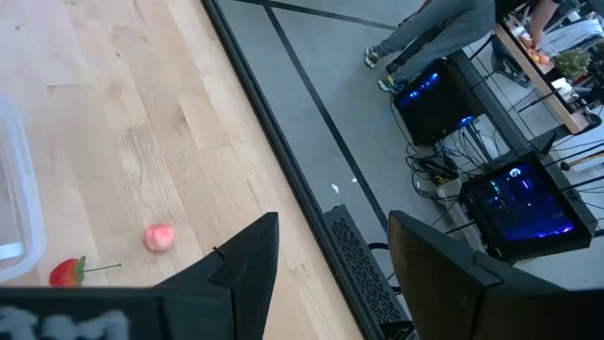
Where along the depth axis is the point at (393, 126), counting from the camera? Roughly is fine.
233 cm

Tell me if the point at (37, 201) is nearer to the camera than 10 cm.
nope

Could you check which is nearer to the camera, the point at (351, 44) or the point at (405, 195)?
the point at (405, 195)

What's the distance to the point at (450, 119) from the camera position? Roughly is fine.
221 cm

